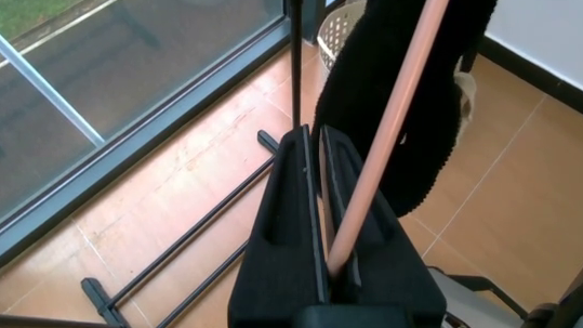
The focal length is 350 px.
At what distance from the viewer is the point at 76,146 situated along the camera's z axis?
1.152 m

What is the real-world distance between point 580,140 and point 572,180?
0.177 meters

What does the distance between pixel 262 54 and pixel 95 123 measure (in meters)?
0.668

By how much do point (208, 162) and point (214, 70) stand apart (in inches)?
14.58

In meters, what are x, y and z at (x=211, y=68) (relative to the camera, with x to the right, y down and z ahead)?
(-0.309, -0.373, 1.357)

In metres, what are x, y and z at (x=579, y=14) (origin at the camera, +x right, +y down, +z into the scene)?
(0.922, -0.478, 1.101)

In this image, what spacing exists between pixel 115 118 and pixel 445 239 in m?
1.162

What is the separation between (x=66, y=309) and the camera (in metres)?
1.076

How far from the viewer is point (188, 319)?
105.9cm

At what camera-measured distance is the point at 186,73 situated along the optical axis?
1.306 m

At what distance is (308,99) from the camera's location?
139.6 cm

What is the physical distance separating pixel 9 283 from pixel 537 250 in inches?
65.63

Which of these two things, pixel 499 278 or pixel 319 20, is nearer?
pixel 499 278

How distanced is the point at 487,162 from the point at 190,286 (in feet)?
3.534

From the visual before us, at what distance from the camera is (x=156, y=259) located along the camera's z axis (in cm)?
113.0

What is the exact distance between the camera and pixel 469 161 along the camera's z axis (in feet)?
4.050

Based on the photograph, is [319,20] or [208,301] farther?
[319,20]

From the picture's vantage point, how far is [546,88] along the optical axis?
1326mm

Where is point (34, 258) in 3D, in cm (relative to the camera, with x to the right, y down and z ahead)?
(-83.9, 30.7, 114.7)

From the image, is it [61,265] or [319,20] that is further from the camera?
[319,20]

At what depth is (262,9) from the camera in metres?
1.380
